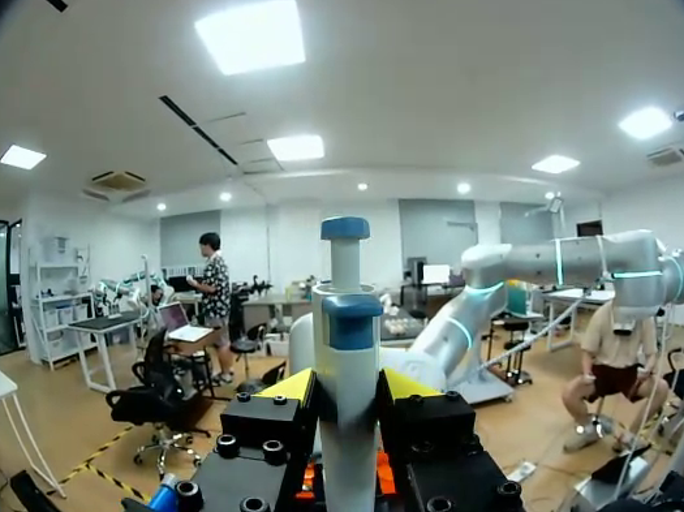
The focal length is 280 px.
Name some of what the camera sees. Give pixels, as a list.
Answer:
- pipette (345,319)

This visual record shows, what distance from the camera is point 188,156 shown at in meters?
2.805

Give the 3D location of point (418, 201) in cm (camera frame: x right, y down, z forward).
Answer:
(157.4, -113.3, 546.7)

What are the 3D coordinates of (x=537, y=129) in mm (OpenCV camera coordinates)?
(2145, -1430, 2260)

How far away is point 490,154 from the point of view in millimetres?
3189

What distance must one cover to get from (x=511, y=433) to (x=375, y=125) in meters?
3.013

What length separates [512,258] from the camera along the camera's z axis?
52.3 centimetres

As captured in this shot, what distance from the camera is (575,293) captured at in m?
2.500

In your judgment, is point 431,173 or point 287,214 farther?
point 287,214

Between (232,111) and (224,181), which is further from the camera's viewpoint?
(224,181)

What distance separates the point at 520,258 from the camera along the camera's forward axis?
1.678ft

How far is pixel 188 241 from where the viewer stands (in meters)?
5.216

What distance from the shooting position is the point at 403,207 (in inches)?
214.50

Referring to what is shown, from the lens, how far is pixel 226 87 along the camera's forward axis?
5.609ft

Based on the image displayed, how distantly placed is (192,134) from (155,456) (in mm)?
2850

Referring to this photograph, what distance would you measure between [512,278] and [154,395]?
170.1cm

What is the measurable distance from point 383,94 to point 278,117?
3.250 feet
